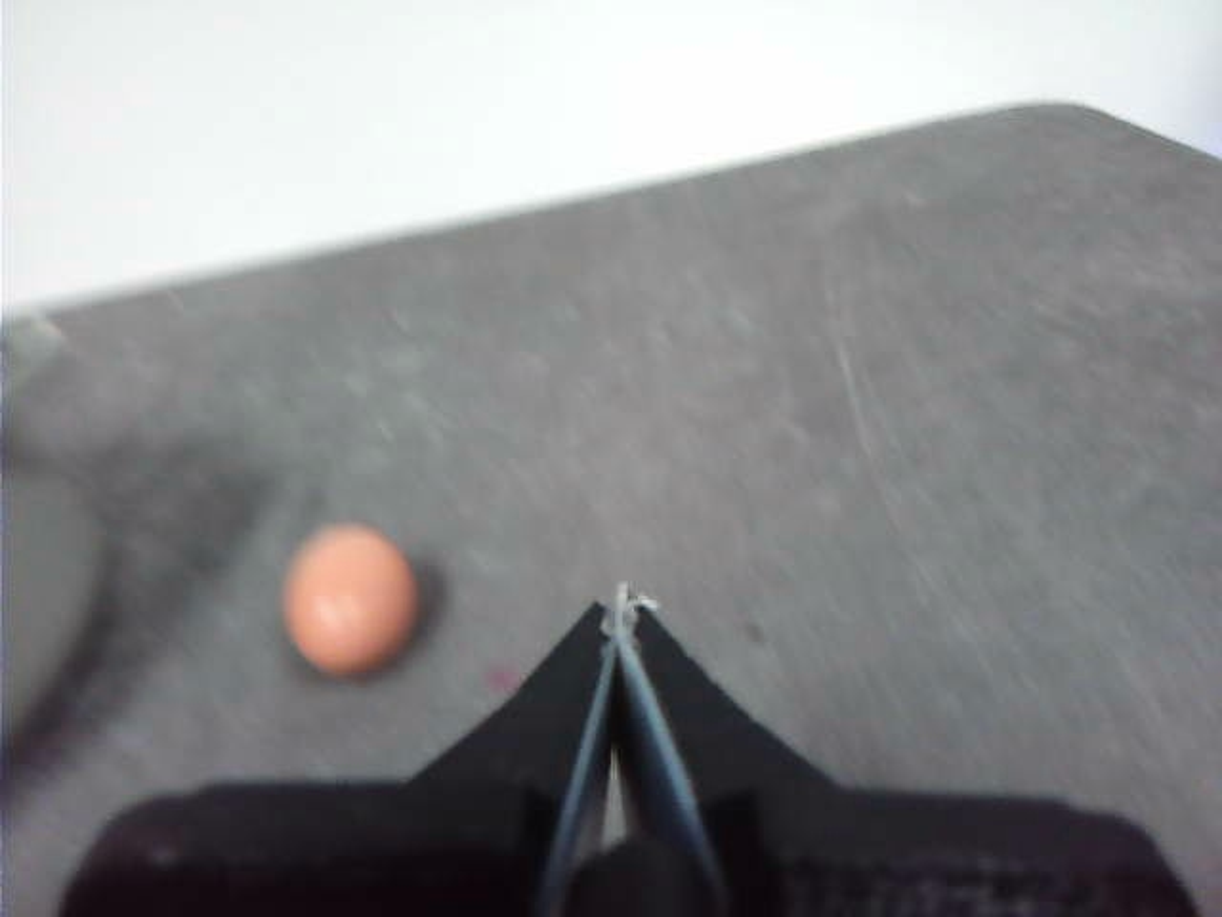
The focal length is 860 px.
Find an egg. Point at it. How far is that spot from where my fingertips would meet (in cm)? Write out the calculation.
Where the fingertips would meet: at (625, 621), depth: about 13.4 cm
Egg: at (348, 597), depth: about 29.6 cm
Forward = object depth - fingertip depth = 29.6 - 13.4 = 16.2 cm
Right of the fingertips: about -9.5 cm
Down from the fingertips: about 2.3 cm
Distance = sqrt(forward^2 + right^2 + down^2) = sqrt(16.2^2 + (-9.5)^2 + 2.3^2) = 18.9 cm
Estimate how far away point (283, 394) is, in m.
0.518
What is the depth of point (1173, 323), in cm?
41.1
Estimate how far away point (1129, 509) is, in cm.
31.4
